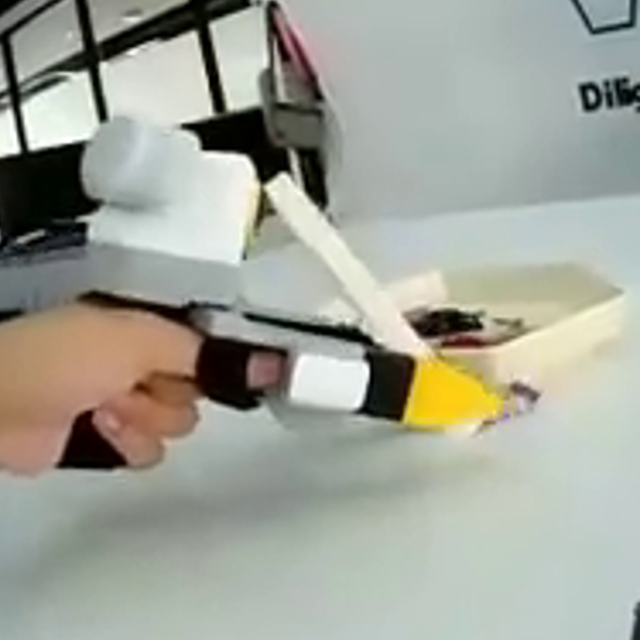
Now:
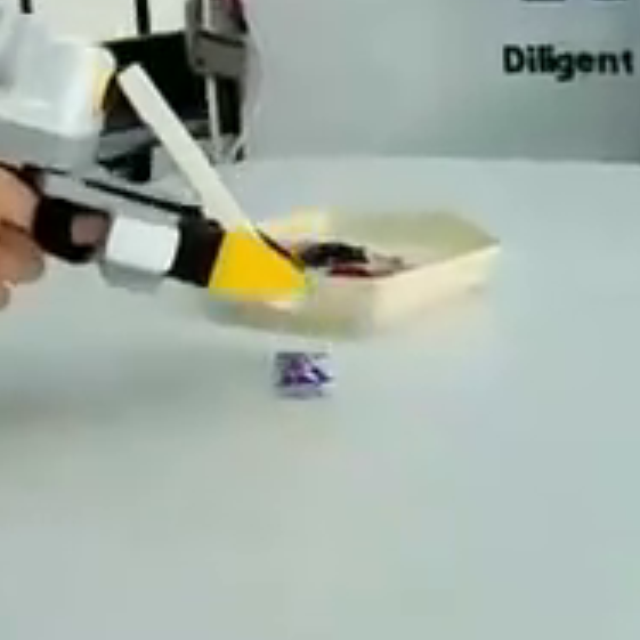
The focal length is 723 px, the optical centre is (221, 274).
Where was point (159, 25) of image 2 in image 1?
[234, 103]
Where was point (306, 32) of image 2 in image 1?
[381, 94]
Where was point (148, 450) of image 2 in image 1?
[276, 561]
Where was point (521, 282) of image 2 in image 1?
out of view
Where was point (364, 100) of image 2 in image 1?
[447, 157]
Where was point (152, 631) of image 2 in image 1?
out of view
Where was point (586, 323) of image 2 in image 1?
out of view
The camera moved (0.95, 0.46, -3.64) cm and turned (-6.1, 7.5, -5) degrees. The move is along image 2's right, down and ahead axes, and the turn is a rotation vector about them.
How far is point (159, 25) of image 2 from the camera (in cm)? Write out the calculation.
In image 1: (234, 103)
Lens distortion: too large to triangulate
Estimated depth ≈ 382.6 cm
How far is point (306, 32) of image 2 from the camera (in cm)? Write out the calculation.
In image 1: (381, 94)
Lens distortion: too large to triangulate
Estimated depth ≈ 283.0 cm
